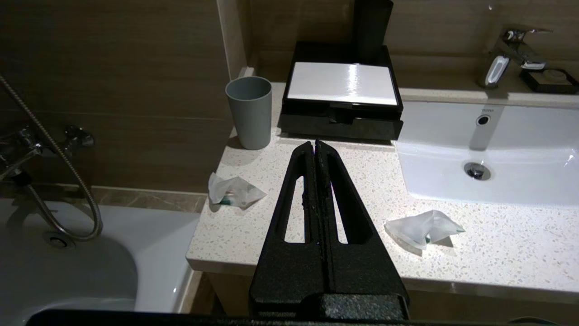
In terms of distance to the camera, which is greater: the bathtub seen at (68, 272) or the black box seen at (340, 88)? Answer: bathtub
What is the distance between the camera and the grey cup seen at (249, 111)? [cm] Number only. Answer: 46.3
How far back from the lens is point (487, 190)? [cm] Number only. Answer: 63.8
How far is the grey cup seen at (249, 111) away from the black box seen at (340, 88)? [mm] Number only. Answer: 195
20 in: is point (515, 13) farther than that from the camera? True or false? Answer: True
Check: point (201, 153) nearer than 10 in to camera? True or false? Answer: False
